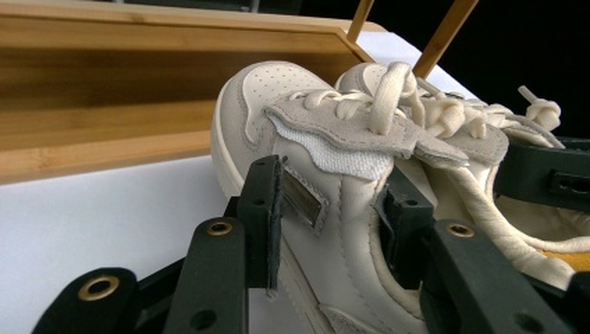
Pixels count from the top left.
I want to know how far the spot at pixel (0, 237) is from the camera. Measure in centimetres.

~16.8 centimetres

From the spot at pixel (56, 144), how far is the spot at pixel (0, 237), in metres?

~0.070 metres

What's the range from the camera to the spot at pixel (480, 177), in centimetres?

~10.1 centimetres

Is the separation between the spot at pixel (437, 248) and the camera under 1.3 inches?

no

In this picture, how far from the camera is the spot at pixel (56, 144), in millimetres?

~211 millimetres

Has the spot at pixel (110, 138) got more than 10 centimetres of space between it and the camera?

yes

